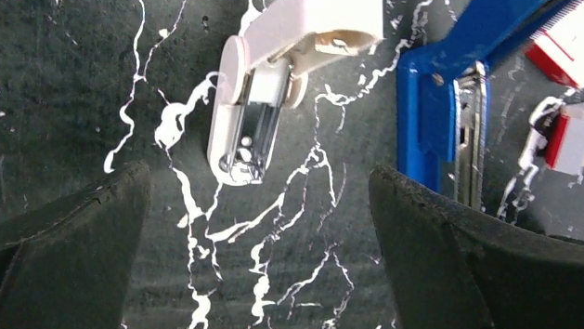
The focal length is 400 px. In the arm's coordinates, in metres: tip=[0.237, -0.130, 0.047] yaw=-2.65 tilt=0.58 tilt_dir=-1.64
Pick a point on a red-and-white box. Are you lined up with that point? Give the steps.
Red-and-white box: at (577, 38)
Going straight down, the gripper lands at: (247, 155)
Offset right in the image: about 0.171 m
Offset up in the image: about 0.036 m
Image right, in the arm's axes = (cos(yaw), sin(yaw)) = (cos(-2.65), sin(-2.65)) = (-0.882, -0.472)
Image up, in the arm's axes = (-sin(yaw), cos(yaw)) = (0.472, -0.882)
Move = offset right * image right + offset up * image up = 0.171 * (-0.882, -0.472) + 0.036 * (0.472, -0.882) = (-0.134, -0.112) m
New position = tip + move = (0.237, -0.130) + (-0.134, -0.112) = (0.103, -0.242) m
Distance to move = sqrt((-0.134)^2 + (-0.112)^2) = 0.175 m
Lined up (within 0.02 m)? 0.175 >= 0.02, so no
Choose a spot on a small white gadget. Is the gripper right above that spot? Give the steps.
Small white gadget: at (287, 73)
Going straight down, the gripper lands at: (247, 155)
Offset right in the image: about 0.013 m
Offset up in the image: about 0.034 m
Image right, in the arm's axes = (cos(yaw), sin(yaw)) = (cos(-2.65), sin(-2.65)) = (-0.882, -0.472)
Image up, in the arm's axes = (-sin(yaw), cos(yaw)) = (0.472, -0.882)
Move = offset right * image right + offset up * image up = 0.013 * (-0.882, -0.472) + 0.034 * (0.472, -0.882) = (0.005, -0.036) m
New position = tip + move = (0.237, -0.130) + (0.005, -0.036) = (0.242, -0.166) m
Distance to move = sqrt(0.005^2 + (-0.036)^2) = 0.036 m
Lined up (within 0.02 m)? 0.036 >= 0.02, so no
